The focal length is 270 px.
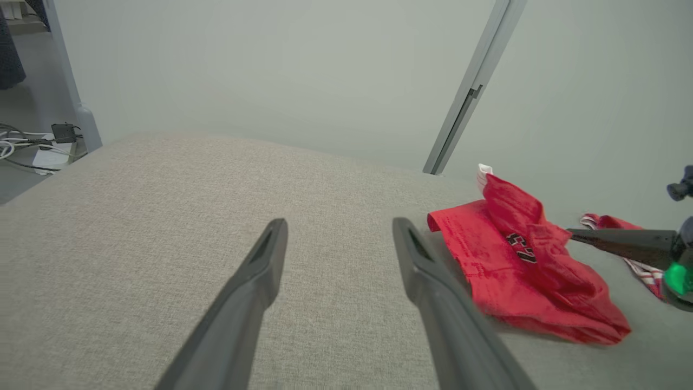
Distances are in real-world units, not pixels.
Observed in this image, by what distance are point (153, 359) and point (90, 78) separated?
850 mm

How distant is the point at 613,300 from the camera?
0.989 feet

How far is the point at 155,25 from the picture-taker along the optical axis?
591 mm

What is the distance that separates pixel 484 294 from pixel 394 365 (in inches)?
3.70

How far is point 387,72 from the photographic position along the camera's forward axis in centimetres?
66.2

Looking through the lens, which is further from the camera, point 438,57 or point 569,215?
point 438,57

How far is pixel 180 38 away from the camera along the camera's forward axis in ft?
2.00

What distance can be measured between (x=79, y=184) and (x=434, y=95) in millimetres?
723

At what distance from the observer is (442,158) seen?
0.80m

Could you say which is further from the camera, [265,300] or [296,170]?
[296,170]

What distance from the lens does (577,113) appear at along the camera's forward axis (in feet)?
2.36

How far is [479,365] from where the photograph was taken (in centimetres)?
5.4

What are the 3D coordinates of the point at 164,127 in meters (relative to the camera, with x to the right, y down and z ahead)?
(-0.511, -0.226, 0.729)

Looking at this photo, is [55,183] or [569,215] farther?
[569,215]

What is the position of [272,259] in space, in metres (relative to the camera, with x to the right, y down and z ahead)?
(-0.023, 0.016, 0.083)

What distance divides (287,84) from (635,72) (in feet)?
3.03

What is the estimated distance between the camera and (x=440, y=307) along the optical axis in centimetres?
6.8

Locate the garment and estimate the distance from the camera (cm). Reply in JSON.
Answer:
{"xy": [520, 260], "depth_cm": 24.8}
